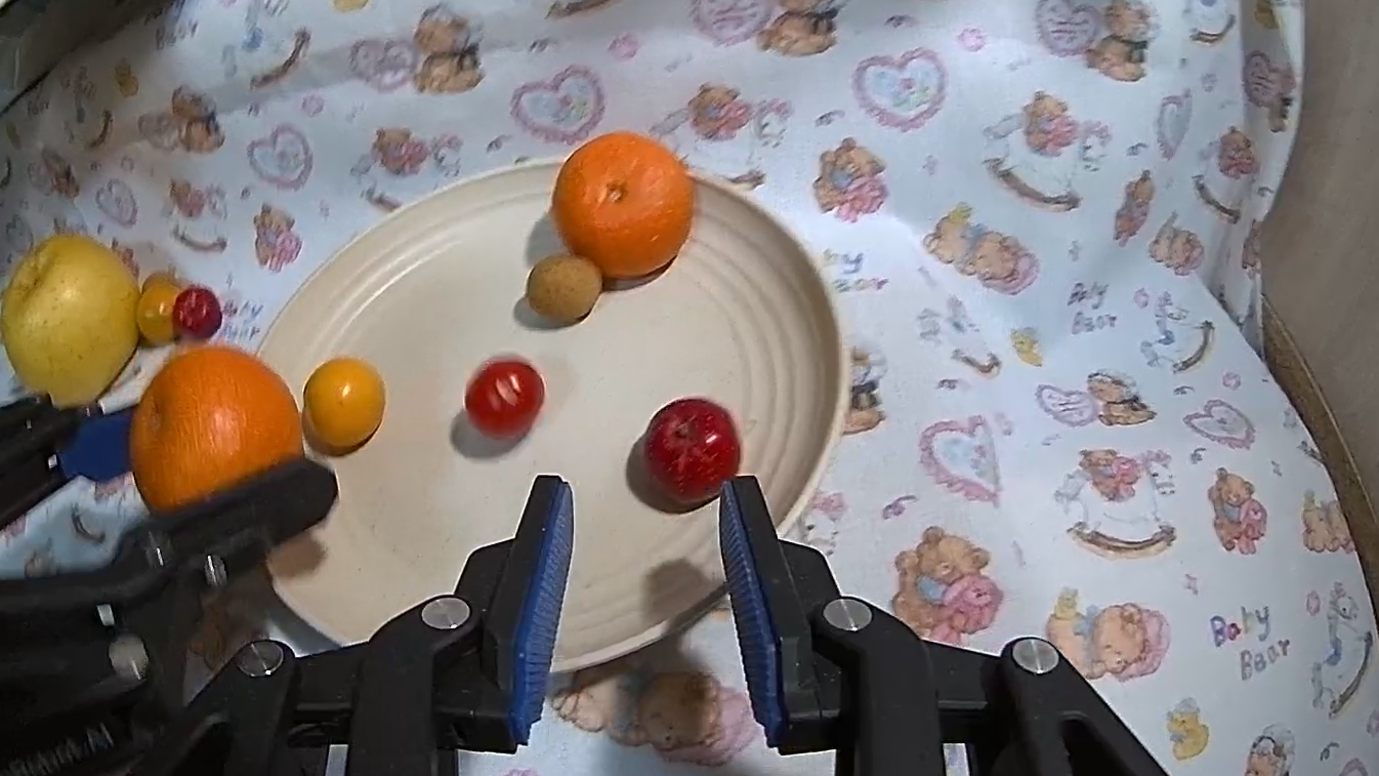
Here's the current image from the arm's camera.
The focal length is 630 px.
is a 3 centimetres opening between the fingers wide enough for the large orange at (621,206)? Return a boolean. false
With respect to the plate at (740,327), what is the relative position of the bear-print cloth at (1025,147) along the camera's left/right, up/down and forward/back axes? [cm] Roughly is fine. right: 11 centimetres, up: 7 centimetres, forward: 0 centimetres
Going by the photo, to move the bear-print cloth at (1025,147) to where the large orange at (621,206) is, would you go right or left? left
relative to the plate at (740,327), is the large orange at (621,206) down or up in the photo up
